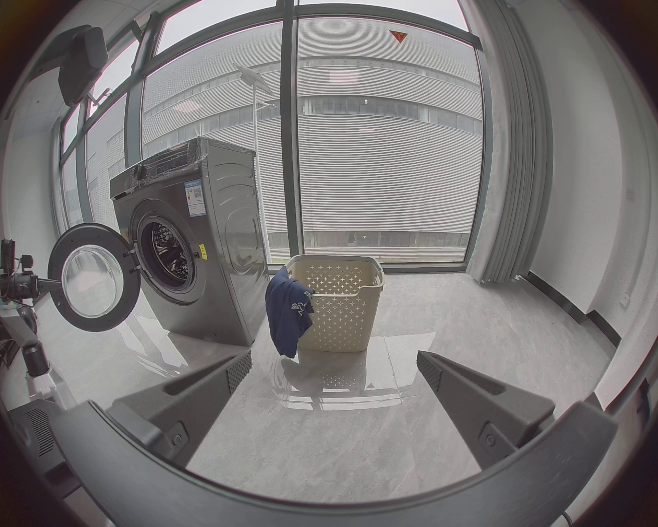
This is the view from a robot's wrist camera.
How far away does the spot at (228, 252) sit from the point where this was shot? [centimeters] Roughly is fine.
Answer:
58
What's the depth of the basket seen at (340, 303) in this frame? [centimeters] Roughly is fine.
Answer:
59
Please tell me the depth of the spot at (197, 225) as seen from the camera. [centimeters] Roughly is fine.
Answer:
47
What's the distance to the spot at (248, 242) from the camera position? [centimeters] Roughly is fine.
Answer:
73
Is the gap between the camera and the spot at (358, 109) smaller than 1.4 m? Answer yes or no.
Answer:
yes
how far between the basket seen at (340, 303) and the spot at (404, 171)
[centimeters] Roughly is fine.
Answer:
104
